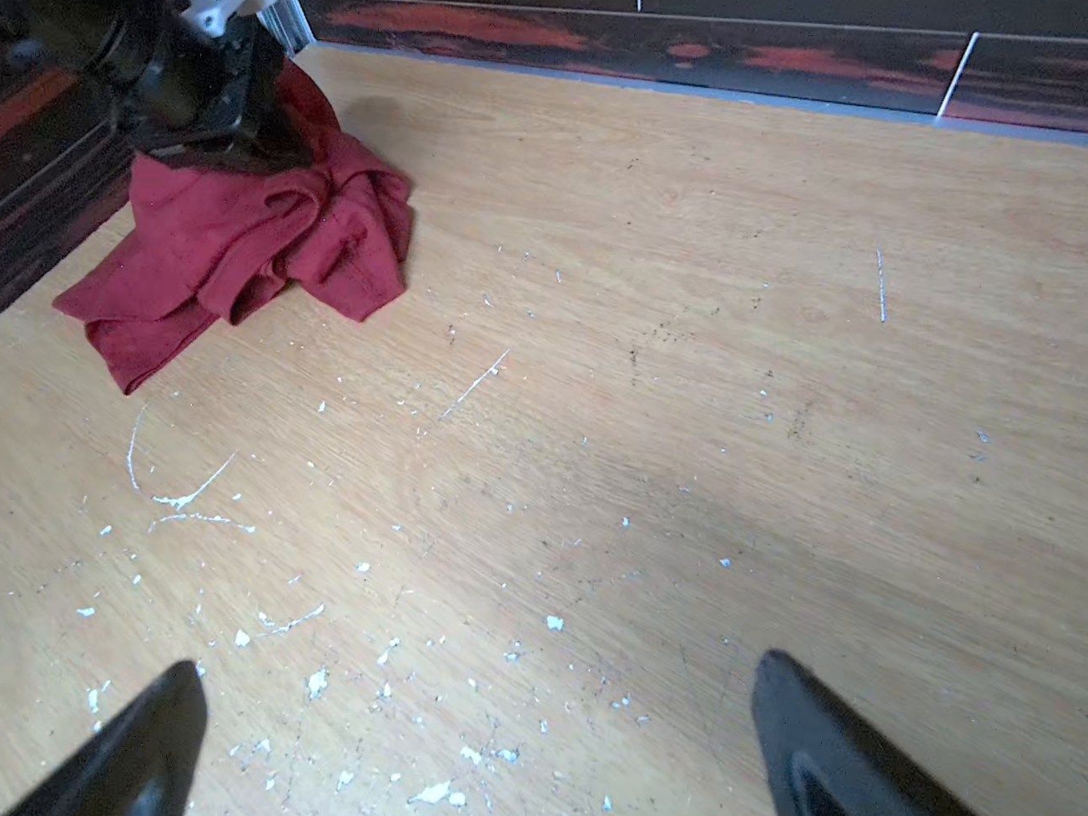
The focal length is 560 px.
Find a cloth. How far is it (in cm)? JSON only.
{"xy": [254, 234], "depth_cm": 39.1}
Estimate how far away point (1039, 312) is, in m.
0.289
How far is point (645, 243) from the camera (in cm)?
37.5
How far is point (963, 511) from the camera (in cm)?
24.6
